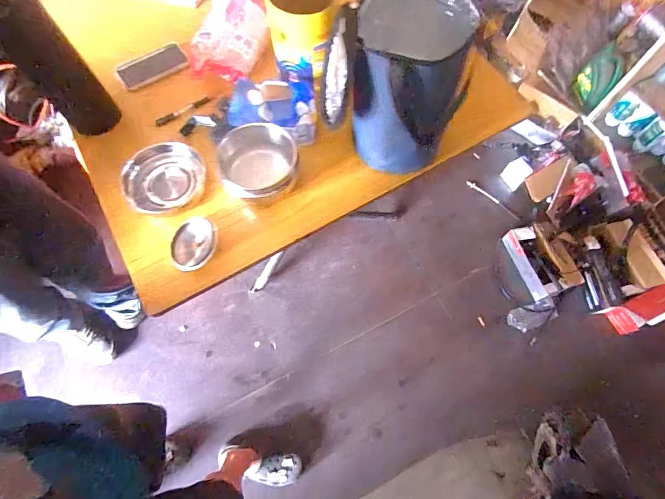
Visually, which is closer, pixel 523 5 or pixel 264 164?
pixel 264 164

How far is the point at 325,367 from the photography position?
1.274m

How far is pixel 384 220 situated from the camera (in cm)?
147.0

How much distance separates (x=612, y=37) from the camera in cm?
160.8

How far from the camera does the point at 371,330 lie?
133.9 cm

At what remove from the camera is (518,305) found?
1.345 meters

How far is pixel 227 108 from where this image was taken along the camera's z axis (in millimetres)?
728

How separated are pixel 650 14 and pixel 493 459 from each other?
1.842 m

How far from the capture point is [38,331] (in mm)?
1011

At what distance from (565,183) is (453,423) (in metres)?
1.002

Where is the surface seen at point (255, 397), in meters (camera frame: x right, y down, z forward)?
(-0.246, 0.476, 1.218)

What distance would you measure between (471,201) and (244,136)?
1.116 metres

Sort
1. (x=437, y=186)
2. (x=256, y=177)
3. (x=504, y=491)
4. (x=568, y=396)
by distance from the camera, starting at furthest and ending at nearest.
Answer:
1. (x=437, y=186)
2. (x=568, y=396)
3. (x=504, y=491)
4. (x=256, y=177)

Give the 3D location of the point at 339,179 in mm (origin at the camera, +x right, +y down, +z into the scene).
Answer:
(15, -138, 732)

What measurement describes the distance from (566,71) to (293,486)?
73.79 inches

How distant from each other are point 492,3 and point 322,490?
213.9cm

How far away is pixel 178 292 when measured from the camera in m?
0.675

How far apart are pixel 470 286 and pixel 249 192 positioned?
3.398 ft

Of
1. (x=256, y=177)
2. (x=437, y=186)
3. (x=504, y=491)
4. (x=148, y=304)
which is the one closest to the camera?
(x=148, y=304)

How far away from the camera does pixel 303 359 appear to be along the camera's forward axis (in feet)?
4.206

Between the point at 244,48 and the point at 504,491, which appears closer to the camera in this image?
the point at 244,48

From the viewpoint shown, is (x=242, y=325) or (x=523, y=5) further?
(x=523, y=5)

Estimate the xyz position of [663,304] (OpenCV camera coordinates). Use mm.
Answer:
(1181, 195, 1264)
